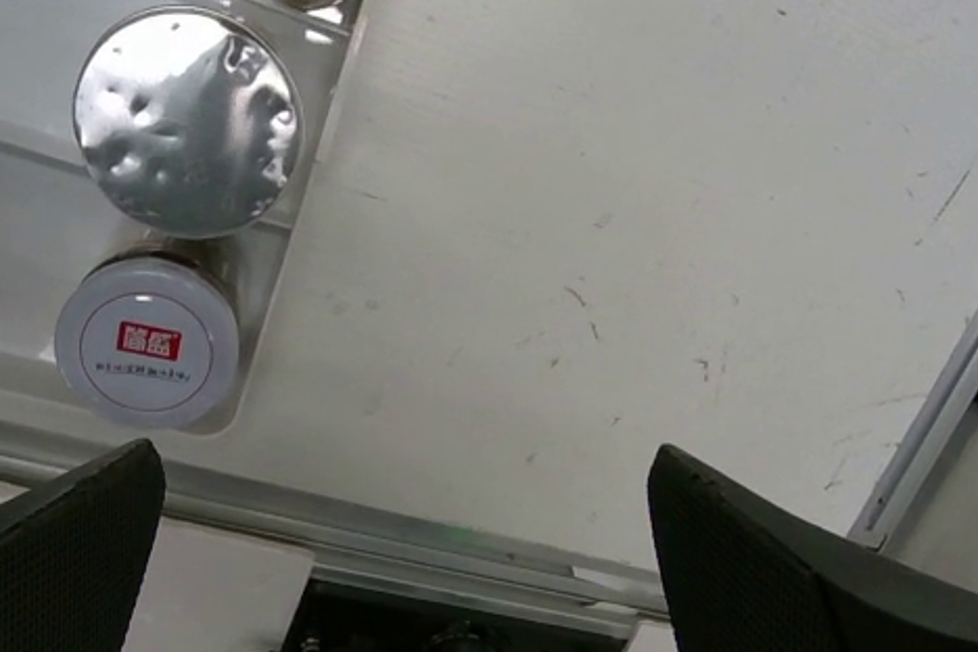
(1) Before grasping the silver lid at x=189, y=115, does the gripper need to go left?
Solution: yes
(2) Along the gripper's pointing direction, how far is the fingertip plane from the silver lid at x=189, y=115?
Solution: 97 mm
